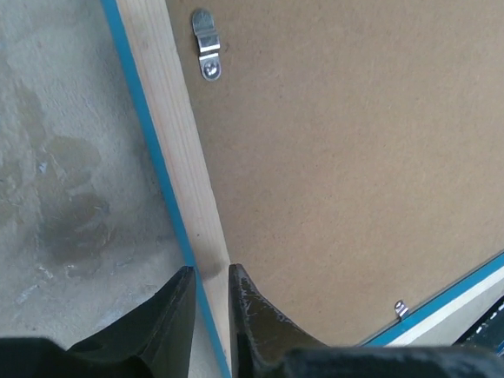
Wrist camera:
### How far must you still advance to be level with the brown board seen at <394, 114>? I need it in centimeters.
9.1 centimeters

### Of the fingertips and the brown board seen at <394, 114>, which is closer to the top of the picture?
the brown board seen at <394, 114>

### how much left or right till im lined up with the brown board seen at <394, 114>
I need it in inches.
3.7 inches to the right

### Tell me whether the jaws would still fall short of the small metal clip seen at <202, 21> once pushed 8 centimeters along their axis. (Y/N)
N

